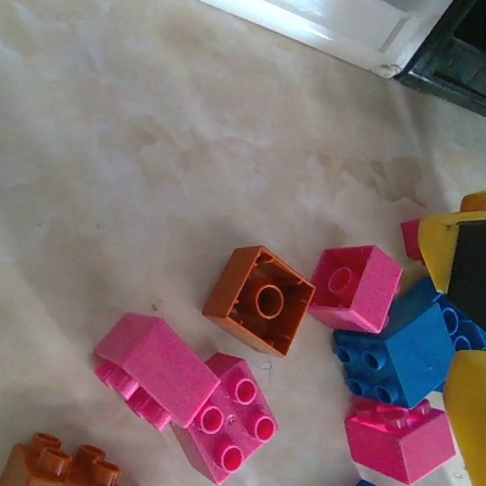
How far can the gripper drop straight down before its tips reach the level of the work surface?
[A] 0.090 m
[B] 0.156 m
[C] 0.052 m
A
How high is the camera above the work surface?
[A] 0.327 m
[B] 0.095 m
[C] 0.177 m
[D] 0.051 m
C
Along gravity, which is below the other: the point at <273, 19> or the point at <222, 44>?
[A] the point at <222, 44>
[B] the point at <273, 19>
A
